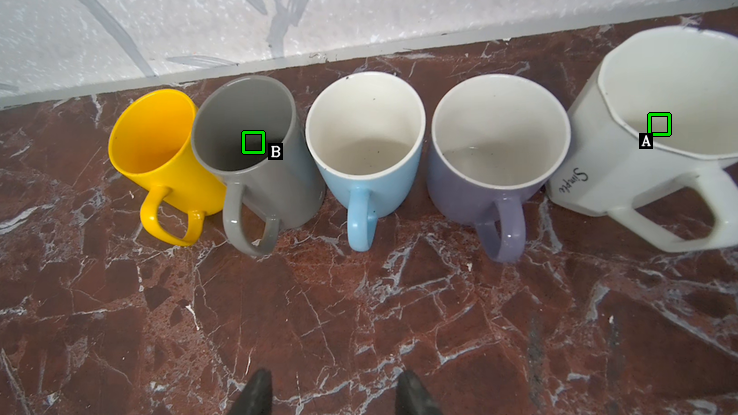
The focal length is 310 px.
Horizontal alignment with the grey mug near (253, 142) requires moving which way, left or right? left
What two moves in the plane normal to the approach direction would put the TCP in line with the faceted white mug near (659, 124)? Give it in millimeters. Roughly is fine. right 236 mm, then up 41 mm
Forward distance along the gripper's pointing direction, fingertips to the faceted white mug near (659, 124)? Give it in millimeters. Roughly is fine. 154 mm
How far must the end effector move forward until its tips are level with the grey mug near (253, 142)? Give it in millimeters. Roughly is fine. 209 mm
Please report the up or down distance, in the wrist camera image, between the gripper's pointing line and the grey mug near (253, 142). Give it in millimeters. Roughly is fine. up 14 mm
